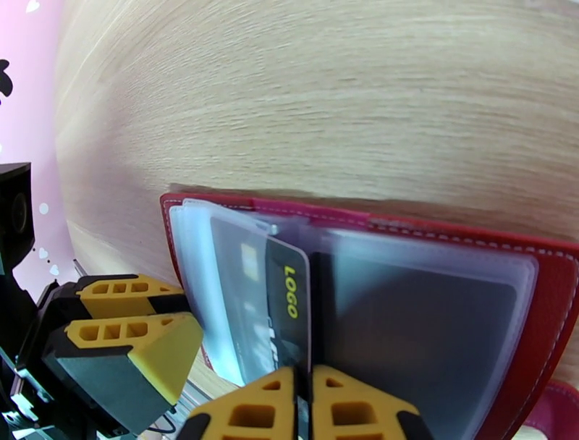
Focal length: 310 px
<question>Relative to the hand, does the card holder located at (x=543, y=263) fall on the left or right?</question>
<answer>right</answer>
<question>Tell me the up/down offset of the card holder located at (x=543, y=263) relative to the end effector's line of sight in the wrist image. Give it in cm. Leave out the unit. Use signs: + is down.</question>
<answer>-5.4</answer>
